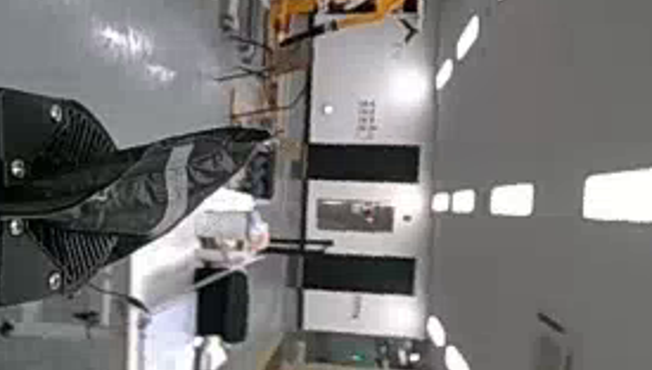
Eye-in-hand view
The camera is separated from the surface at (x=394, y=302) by 370.8 in.
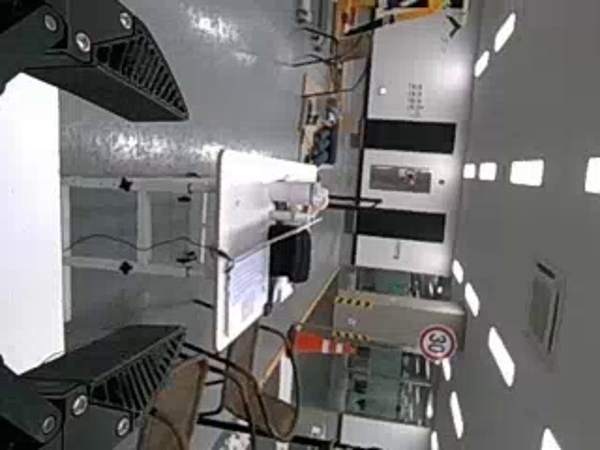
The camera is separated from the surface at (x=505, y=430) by 180.9 in.
